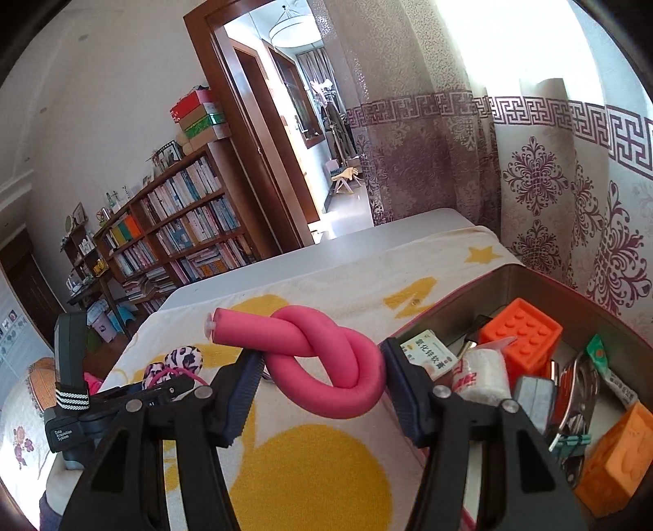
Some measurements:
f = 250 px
the spot at (352, 179) rearward offset from the spot at (324, 420): 3217 mm.
dist the spot at (237, 97) to the spot at (448, 300): 1473 mm.
orange studded block (x, y): (520, 333)
